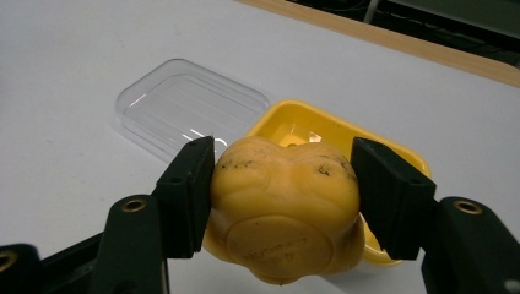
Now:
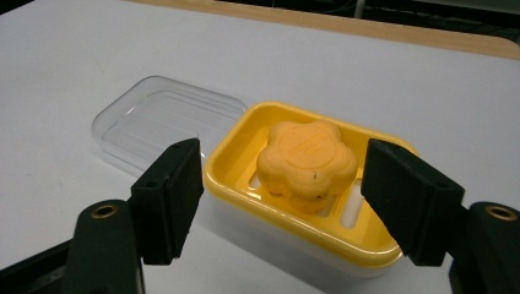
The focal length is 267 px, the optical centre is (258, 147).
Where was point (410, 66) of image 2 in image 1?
[422, 82]
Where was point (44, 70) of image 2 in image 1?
[63, 36]
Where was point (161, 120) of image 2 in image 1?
[182, 103]
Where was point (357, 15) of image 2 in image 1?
[368, 18]
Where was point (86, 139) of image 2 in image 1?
[107, 112]
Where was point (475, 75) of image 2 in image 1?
[481, 98]
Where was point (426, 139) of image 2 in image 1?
[430, 153]
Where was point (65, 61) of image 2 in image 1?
[85, 30]
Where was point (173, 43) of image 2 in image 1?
[195, 26]
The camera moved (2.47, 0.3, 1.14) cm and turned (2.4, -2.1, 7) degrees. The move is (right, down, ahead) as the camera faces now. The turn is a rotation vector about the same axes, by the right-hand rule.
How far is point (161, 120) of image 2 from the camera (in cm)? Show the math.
Same point in image 1: (182, 103)
Lens distortion: small
Corrected for the turn = (182, 103) rotated by (-2.4, 2.1, -7) degrees = (189, 124)
Parallax in x = 189 - 161 = 28 px
Pixels from centre = 189 - 258 = -69 px
Depth = (focal length × move right - pixels from centre × move ahead) / parallax = (267 × 2.47 - (-69) × 1.14) / 28 = (659.49 - (-78.66)) / 28 = 738.15 / 28 = 26.4 cm
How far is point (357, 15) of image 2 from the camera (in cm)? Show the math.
Same point in image 1: (368, 18)
Lens distortion: small
Corrected for the turn = (368, 18) rotated by (-2.4, 2.1, -7) degrees = (361, 17)
Parallax in x = 361 - 357 = 4 px, too small to triangulate
Depth by eye ≈ 150.5 cm
